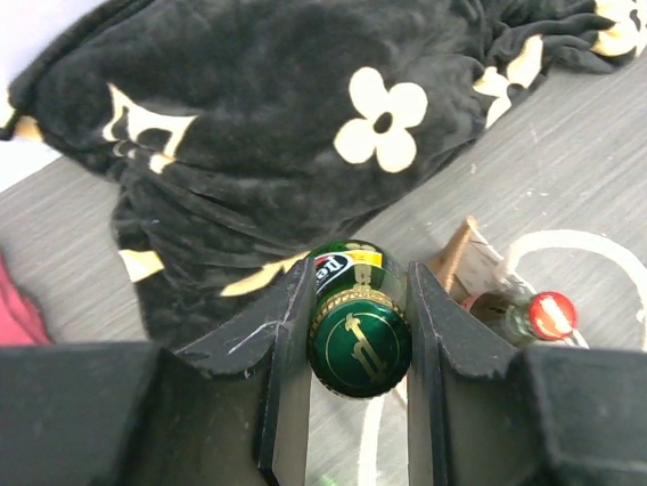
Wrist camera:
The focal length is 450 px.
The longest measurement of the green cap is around 1.1 inches.
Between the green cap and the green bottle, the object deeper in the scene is the green bottle.
